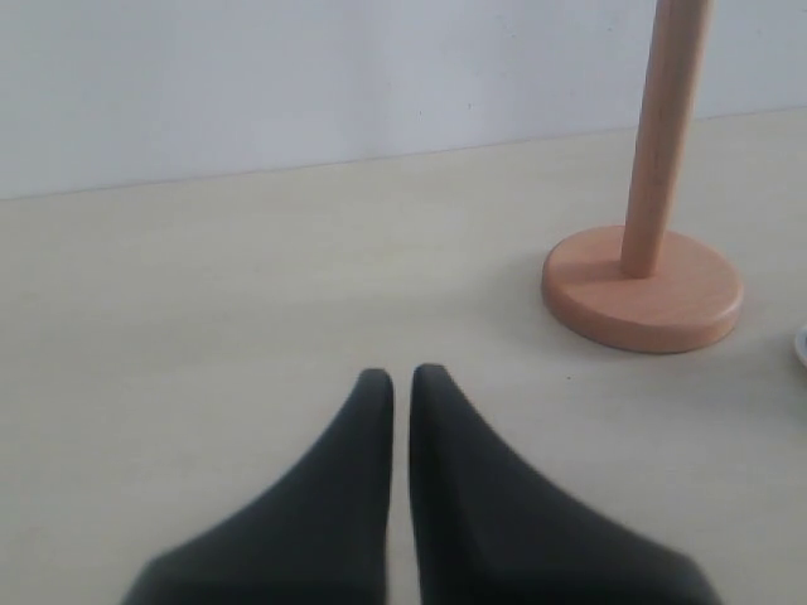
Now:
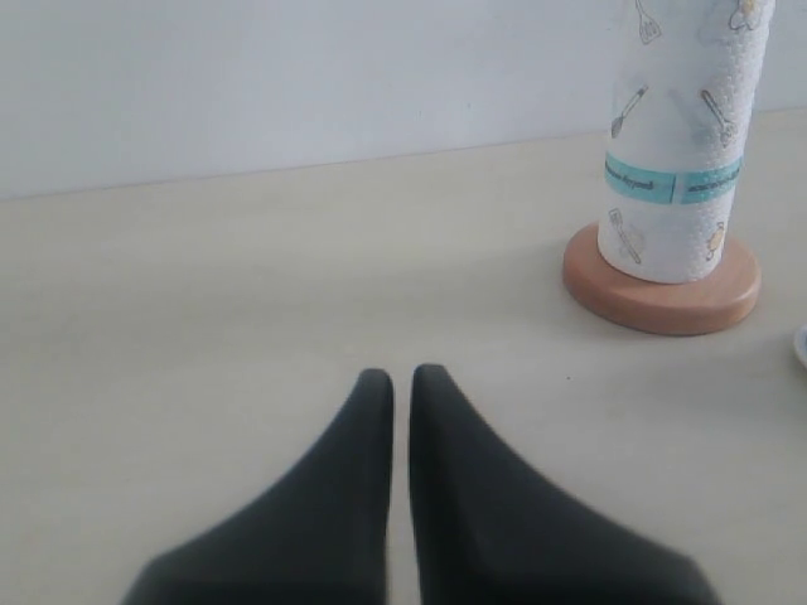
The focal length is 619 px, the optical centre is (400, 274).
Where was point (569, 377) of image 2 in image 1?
[550, 393]
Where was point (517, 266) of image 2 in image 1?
[499, 280]
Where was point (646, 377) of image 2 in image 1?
[627, 393]
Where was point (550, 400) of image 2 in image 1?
[531, 417]
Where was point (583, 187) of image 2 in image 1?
[564, 200]
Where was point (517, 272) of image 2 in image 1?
[499, 286]
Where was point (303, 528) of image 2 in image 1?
on the gripper
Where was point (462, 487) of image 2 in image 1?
on the gripper
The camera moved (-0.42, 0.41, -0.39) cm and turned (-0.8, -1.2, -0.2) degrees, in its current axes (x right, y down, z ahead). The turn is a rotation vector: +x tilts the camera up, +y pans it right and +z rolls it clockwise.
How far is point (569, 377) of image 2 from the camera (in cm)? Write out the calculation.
Match in image 1: (550, 393)
Lens distortion: small
Without the rotation = (550, 393) rotated by (0.8, 1.2, 0.2) degrees = (563, 385)
Disparity in y = 385 − 377 = 8 px, too small to triangulate
Depth ≈ 37.3 cm
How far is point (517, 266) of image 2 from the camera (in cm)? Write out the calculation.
Match in image 1: (499, 280)
Lens distortion: small
Without the rotation = (499, 280) rotated by (0.8, 1.2, 0.2) degrees = (512, 272)
Disparity in y = 272 − 266 = 6 px, too small to triangulate
Depth ≈ 48.0 cm
